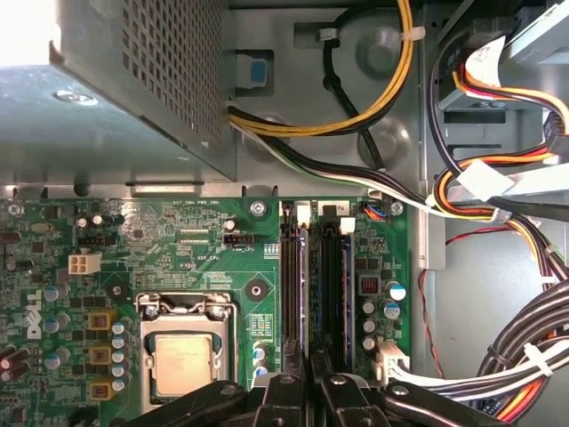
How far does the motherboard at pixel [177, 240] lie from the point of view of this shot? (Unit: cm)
Close to 18.8 cm.
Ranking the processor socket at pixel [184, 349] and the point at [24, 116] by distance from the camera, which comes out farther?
Farther: the processor socket at pixel [184, 349]
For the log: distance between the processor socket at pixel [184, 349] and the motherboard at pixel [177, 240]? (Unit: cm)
That's roughly 5.6 cm.
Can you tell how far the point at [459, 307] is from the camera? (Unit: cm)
19.7 cm, roughly.
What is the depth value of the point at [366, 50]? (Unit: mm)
195 mm.
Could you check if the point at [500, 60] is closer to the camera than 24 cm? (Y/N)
Y
